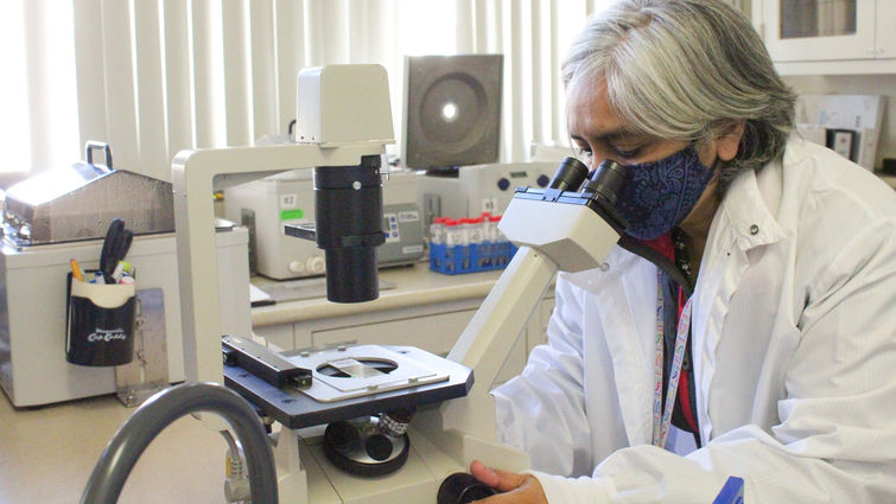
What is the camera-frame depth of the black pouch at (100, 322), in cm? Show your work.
Edges: (101, 283), (101, 367)
True size across the line of sight: about 13.4 cm
Apparent size = 367 - 283 = 84 px
Focal length: about 950 px
Distance from the camera = focal length * true size / apparent size = 950 * 13.4 / 84 = 151.5 cm
